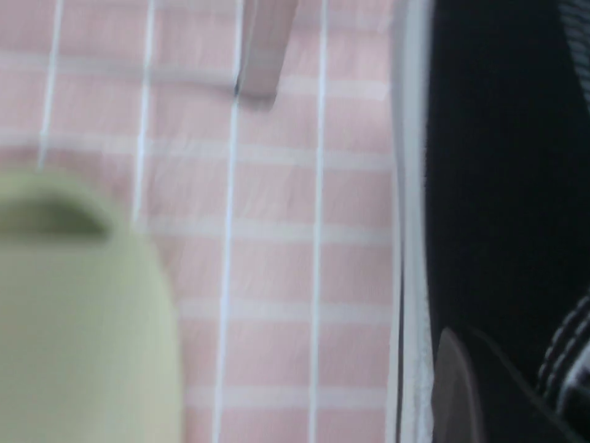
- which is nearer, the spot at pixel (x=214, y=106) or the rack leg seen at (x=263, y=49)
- The rack leg seen at (x=263, y=49).
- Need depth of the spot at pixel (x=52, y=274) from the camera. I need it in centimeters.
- 21.6 centimeters.
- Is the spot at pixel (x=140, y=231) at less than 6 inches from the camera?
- Nope.
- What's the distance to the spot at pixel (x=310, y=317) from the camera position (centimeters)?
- 28.7 centimeters.
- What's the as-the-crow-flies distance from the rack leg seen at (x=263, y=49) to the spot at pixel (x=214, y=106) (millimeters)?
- 60 millimeters.
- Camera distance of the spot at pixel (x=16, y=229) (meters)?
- 0.254 meters.
